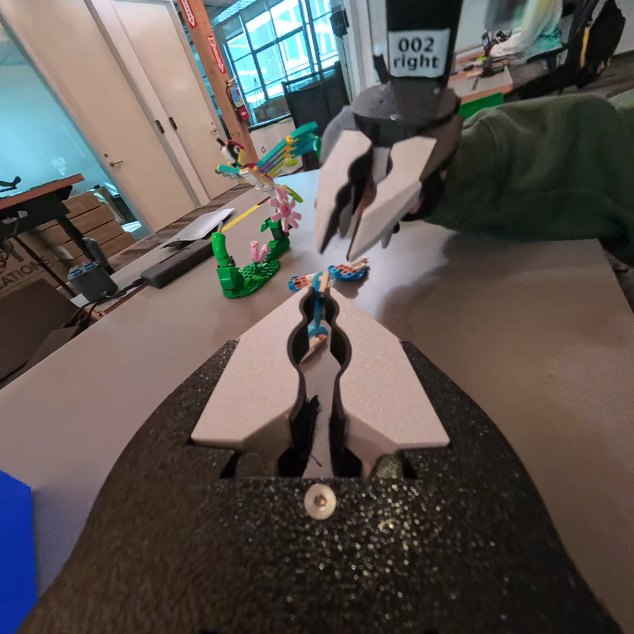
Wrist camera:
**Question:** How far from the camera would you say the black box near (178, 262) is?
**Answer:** 17.4 in

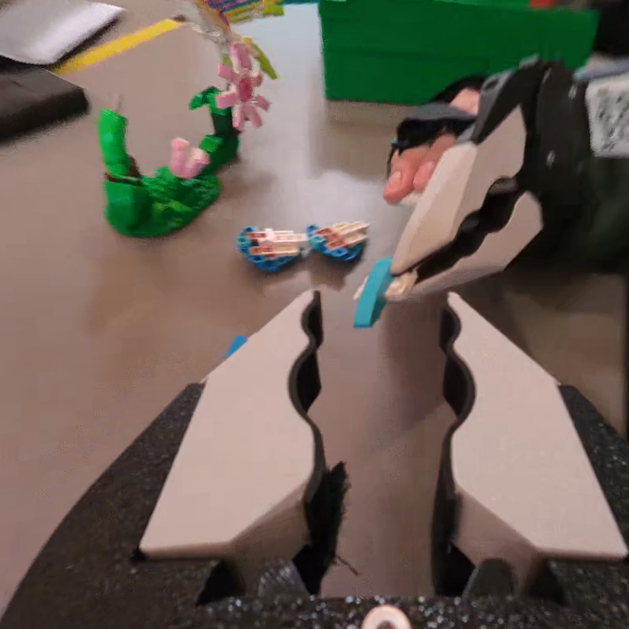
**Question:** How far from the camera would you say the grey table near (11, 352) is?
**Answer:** 10.7 in

